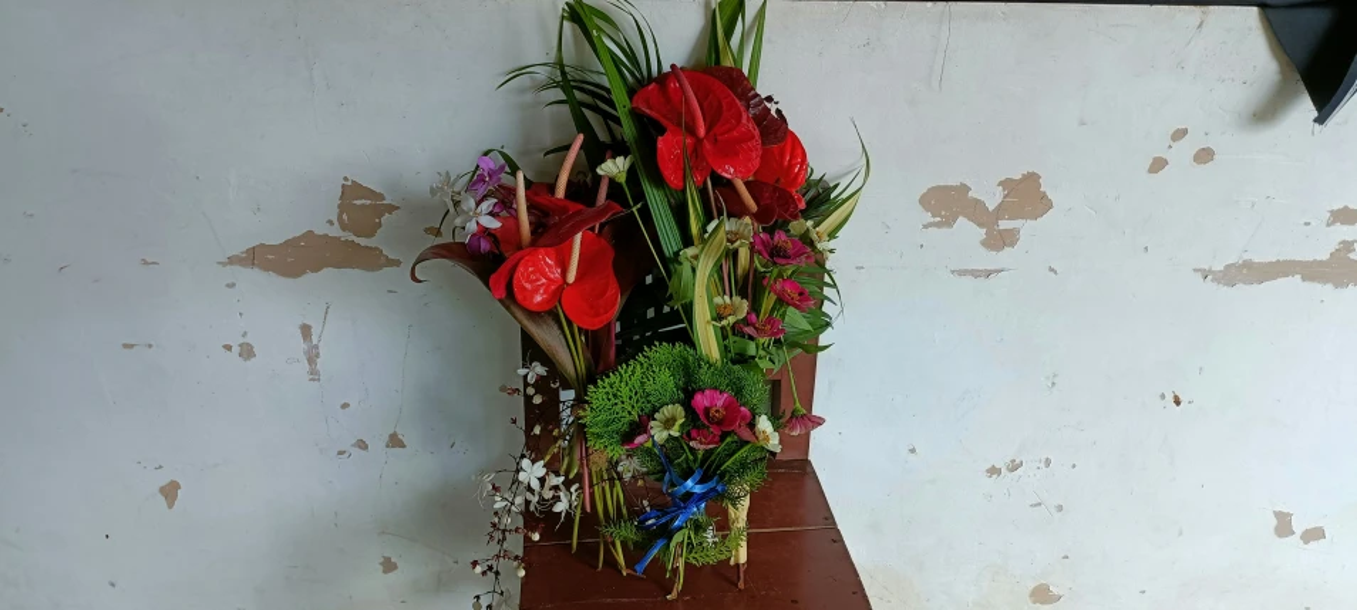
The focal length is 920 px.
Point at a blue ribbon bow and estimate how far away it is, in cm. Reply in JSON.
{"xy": [677, 505], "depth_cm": 101.5}
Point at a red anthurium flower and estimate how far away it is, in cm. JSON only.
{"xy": [552, 285], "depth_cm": 99.0}
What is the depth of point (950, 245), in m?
1.276
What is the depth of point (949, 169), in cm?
123.9
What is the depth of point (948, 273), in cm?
128.8
